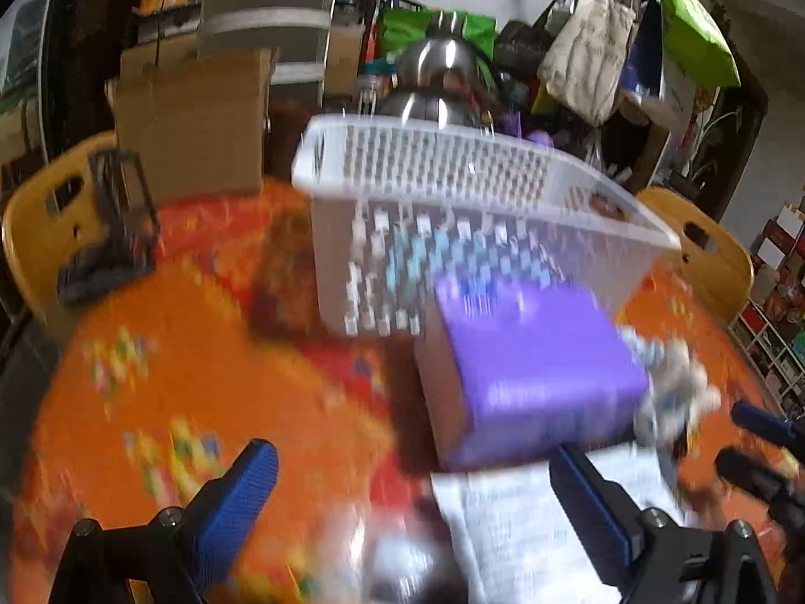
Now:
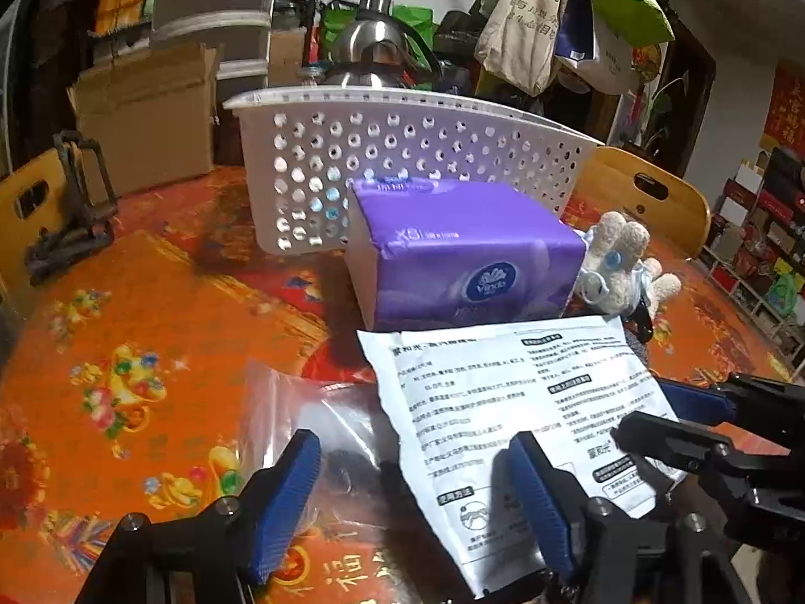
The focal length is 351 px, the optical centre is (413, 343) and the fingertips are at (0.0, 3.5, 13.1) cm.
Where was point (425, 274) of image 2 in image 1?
[508, 431]
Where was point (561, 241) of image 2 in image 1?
[629, 384]
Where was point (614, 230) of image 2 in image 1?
[675, 363]
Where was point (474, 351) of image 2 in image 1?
[530, 504]
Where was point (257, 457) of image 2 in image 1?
[341, 583]
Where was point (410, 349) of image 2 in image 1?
[476, 502]
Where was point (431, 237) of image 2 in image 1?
[520, 398]
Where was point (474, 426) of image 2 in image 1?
[526, 570]
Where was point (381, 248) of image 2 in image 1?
[473, 408]
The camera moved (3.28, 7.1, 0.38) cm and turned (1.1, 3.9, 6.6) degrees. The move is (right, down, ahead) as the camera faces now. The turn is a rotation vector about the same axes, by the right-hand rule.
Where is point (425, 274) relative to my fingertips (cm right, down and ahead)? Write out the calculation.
In image 1: (508, 431)
Lens distortion: small
Corrected for the turn = (508, 431) rotated by (-1.1, -3.9, -6.6) degrees = (493, 427)
Shift in y = 427 - 274 = 153 px
Pixels from centre = 427 - 343 = 84 px
Depth = (focal length · move down - pixels from centre · move ahead) / shift = (351 · 7.1 - 84 · 0.38) / 153 = (2492.1 - 31.92) / 153 = 2460.18 / 153 = 16.1 cm
Right of the camera = (x - centre x) · depth / focal length = (425 - 413) · 16.1 / 351 = 0.6 cm
Down from the camera = (y - centre y) · depth / focal length = (274 - 343) · 16.1 / 351 = -3.2 cm
Offset = (right, down, depth) - fingertips = (0.6, -3.2, 16.1) - (0.0, 3.5, 13.1) = (0.6, -6.7, 3.0) cm
Would the fingertips close on that exact spot? no
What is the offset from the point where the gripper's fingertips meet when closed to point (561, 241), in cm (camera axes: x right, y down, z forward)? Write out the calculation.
In image 1: (629, 384)
Lens distortion: too large to triangulate
Depth ≈ 17.1 cm
Right of the camera ≈ 7.9 cm
Down from the camera ≈ -5.4 cm
Offset = (right, down, depth) - fingertips = (7.9, -5.4, 17.1) - (0.0, 3.5, 13.1) = (7.9, -8.9, 4.0) cm
Would the fingertips close on that exact spot? no
